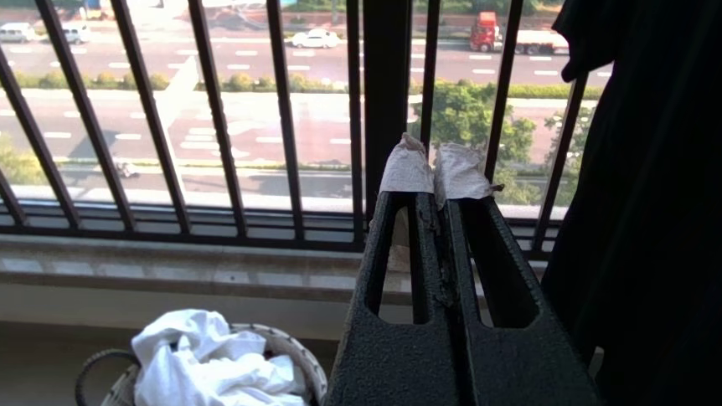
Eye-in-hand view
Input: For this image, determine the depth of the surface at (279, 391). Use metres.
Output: I'd say 0.951 metres.
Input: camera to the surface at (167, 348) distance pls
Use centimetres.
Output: About 96.9 centimetres from the camera.
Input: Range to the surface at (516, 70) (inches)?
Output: The camera is 36.9 inches from the surface at (516, 70).
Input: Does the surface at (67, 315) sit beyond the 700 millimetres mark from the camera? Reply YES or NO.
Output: YES
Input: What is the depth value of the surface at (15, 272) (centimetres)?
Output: Its depth is about 126.1 centimetres.
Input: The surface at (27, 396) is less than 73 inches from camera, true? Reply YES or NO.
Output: YES
